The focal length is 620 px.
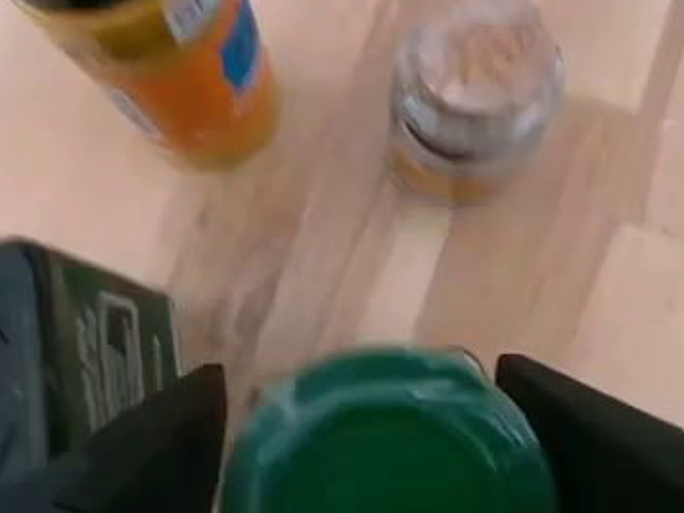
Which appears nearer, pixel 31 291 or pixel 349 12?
pixel 31 291

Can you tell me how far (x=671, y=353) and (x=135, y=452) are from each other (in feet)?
0.559

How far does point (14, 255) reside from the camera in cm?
11.7

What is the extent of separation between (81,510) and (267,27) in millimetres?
187

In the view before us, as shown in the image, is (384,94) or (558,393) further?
(384,94)

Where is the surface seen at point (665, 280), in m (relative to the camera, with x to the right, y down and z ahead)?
(0.096, 0.007, 0.192)

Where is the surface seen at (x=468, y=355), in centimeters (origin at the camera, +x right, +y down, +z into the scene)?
(3.8, 3.0, 19.0)

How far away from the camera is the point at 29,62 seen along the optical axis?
21.4 cm

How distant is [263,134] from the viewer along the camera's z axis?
0.198 meters

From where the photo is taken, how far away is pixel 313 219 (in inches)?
7.88

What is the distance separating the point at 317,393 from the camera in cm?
7.9

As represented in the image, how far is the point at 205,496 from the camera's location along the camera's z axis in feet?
0.287

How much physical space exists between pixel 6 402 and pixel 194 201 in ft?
0.340

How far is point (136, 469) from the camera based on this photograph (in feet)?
0.208

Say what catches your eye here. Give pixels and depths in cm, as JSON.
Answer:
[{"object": "dark square tin", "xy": [18, 381], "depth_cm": 11.1}]

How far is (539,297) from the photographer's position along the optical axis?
7.58 inches

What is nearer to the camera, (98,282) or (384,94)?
(98,282)

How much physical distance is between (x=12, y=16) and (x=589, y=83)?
0.199 m
